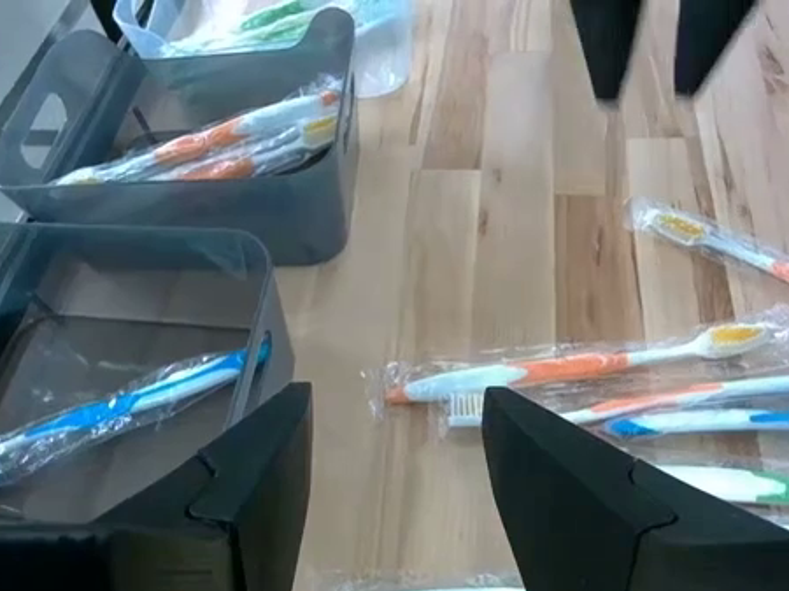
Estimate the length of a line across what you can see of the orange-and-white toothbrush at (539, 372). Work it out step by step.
True size ≈ 19.2 cm
Edge pixels: (386, 398), (771, 333)
Size in pixels = √((771 - 386)² + (398 - 333)²) = 390 px
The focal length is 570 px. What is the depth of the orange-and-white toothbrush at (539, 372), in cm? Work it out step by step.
Depth = focal length × true size / size in pixels = 570 × 19.2 / 390 = 28.1 cm
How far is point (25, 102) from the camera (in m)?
0.344
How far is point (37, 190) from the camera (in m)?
0.303
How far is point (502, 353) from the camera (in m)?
0.296
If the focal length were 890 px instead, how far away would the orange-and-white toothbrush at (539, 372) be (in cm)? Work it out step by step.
Depth = focal length × true size / size in pixels = 890 × 19.2 / 390 = 43.8 cm
